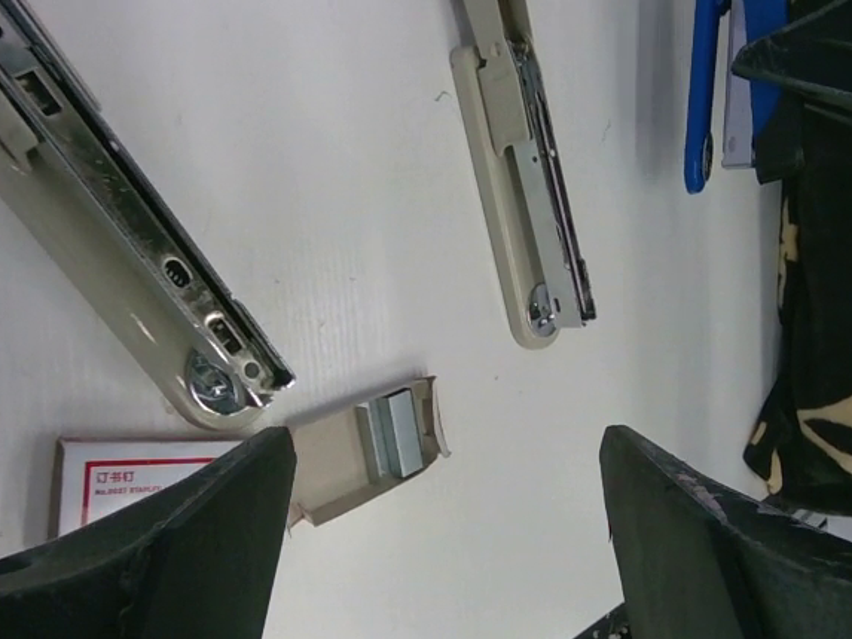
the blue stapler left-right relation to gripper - Right.
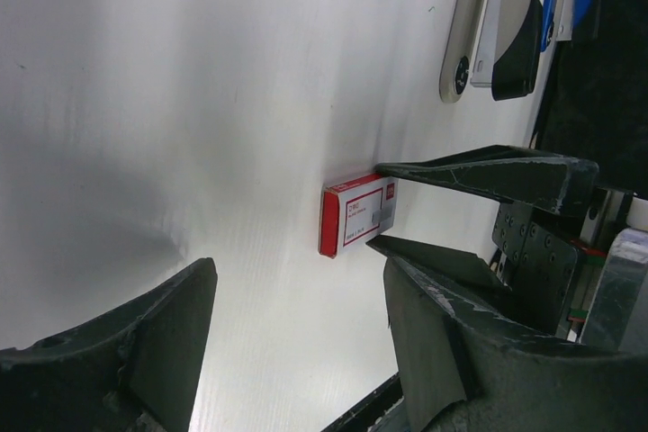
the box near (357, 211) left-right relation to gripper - Right.
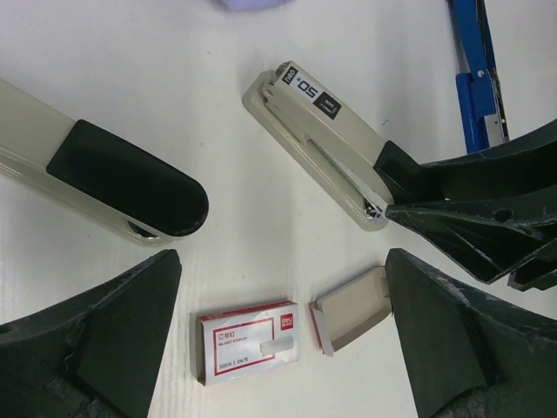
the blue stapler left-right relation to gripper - Right.
